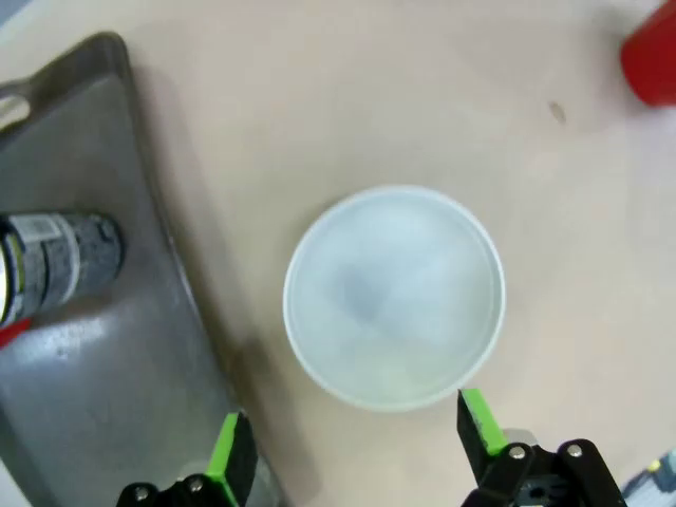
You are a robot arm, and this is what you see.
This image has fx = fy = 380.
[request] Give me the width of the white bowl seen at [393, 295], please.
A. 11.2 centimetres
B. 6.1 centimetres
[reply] A
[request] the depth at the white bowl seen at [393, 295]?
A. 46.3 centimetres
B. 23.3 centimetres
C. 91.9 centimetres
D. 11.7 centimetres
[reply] B
